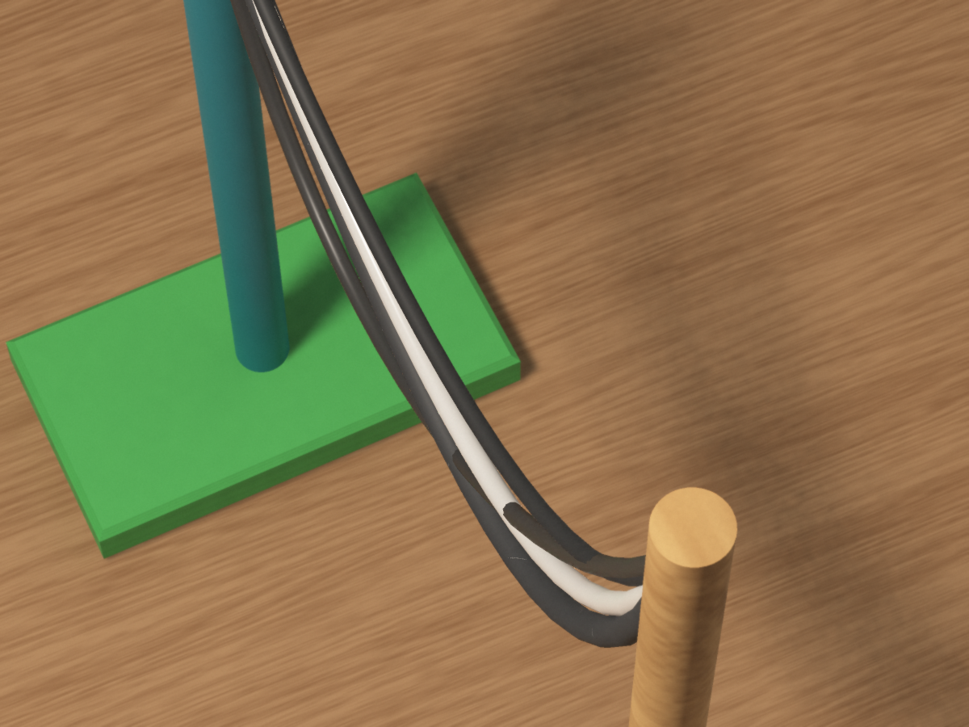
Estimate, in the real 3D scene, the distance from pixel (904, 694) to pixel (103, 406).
22.9 centimetres
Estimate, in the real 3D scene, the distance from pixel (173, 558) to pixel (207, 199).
11.3 centimetres
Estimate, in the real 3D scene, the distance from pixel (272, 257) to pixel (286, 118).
11.9 centimetres
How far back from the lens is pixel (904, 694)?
87.1 centimetres
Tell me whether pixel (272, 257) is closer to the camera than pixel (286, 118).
No
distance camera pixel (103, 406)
89.4 centimetres
